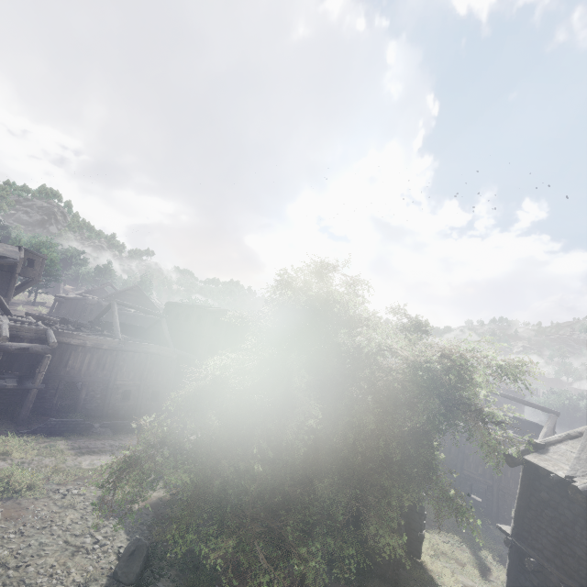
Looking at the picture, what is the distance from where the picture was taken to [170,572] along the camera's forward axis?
9812 millimetres

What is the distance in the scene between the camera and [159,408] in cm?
2577

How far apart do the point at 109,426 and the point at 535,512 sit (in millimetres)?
22910

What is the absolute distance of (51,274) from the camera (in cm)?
4850

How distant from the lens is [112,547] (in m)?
10.2

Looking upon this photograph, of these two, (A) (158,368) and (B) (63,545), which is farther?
(A) (158,368)

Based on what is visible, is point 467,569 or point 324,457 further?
point 467,569

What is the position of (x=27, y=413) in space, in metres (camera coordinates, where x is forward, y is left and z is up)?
(17.67, 15.99, -7.21)

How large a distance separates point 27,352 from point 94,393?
6.08 m

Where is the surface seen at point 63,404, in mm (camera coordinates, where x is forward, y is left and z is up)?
(22812, 17858, -8590)

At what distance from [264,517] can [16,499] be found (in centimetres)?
1198

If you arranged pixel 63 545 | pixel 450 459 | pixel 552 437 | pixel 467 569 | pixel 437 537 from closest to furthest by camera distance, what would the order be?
pixel 63 545, pixel 552 437, pixel 467 569, pixel 437 537, pixel 450 459

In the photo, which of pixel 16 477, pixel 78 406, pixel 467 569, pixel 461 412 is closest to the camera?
pixel 461 412

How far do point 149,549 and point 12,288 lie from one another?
3311 centimetres

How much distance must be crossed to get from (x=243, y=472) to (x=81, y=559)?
24.9 ft

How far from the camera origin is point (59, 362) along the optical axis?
20578mm

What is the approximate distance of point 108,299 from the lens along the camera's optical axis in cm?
3931

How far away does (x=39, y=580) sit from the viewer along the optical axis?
27.4 ft

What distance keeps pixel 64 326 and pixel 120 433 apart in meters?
10.0

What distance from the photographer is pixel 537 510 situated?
979 centimetres

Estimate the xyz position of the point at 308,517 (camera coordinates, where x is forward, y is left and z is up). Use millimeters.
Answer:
(5973, -308, -4563)

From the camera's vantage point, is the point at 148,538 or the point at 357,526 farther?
the point at 357,526

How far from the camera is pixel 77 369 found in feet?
70.1
